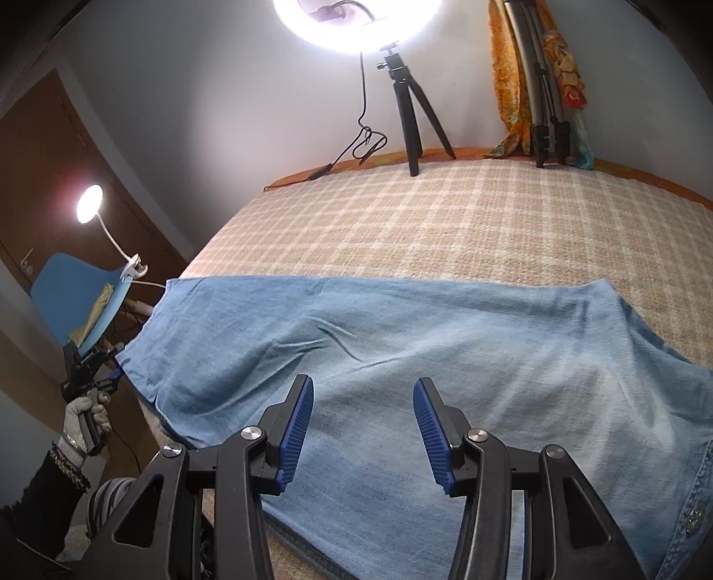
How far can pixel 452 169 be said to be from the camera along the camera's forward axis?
365 millimetres

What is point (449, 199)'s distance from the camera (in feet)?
1.045

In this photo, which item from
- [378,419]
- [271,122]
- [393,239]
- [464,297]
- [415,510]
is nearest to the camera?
[415,510]

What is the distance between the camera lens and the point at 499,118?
0.327 meters

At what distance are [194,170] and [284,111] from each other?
0.566 meters

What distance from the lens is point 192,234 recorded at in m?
1.386

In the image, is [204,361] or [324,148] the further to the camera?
[324,148]

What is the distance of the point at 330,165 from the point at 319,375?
47.5 cm

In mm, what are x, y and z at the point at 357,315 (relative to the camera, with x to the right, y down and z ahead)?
(1, 5, 262)

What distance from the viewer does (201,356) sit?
1.054 ft

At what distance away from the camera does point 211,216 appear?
1.073 m

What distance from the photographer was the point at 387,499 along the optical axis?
0.461 ft

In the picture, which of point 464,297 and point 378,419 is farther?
point 464,297

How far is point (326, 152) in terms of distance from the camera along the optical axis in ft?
1.786

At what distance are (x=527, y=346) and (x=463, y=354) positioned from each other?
0.048 metres

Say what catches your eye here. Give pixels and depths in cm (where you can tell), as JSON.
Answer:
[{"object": "checked beige blanket", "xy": [446, 223], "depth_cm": 29.1}, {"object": "clip lamp", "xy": [92, 203]}, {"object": "blue chair", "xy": [76, 299]}, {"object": "tripod", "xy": [401, 89], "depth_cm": 30.5}]

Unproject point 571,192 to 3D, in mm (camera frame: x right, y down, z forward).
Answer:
(265, -144, 244)

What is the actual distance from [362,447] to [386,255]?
197 mm
